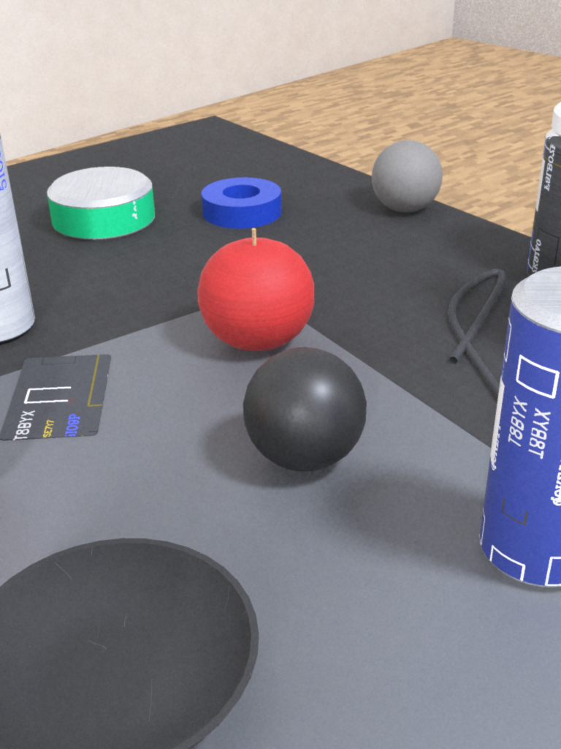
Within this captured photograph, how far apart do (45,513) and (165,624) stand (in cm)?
10.2

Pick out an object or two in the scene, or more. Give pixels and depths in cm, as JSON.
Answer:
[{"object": "ball", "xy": [407, 176], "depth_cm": 72.5}]

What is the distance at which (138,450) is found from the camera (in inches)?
19.14

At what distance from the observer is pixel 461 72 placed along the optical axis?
11.795 feet

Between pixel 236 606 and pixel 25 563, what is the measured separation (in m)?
0.113

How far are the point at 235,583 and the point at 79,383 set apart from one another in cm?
21.6

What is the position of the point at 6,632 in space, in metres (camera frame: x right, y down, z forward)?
(-0.110, 0.104, 0.363)

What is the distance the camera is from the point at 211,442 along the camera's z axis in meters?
0.491

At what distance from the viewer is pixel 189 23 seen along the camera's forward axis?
308.7 cm

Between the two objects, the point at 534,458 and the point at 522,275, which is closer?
the point at 534,458

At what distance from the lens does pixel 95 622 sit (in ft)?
1.244

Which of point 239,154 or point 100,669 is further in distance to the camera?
point 239,154

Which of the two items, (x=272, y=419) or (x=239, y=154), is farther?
(x=239, y=154)

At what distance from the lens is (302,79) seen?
3554 millimetres

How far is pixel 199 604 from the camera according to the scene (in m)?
0.377

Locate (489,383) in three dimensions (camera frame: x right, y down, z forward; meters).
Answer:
(0.124, 0.005, 0.533)

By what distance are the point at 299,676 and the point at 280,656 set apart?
12 millimetres

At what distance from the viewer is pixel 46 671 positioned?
0.359 metres
